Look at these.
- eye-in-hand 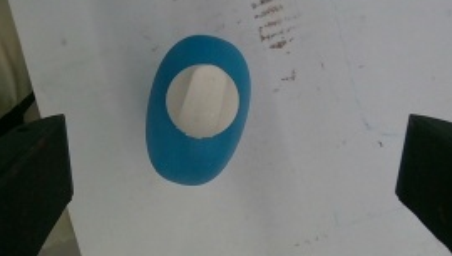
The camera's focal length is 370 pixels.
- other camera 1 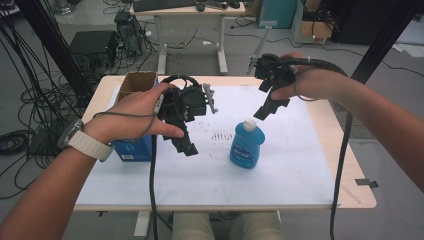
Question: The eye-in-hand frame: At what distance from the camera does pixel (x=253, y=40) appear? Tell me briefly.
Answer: About 14 inches.

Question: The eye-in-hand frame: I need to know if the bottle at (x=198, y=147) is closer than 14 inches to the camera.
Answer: yes

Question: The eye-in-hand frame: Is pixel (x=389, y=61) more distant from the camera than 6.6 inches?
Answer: yes

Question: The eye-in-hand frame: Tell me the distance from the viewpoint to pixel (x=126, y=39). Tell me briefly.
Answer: Approximately 13 inches.

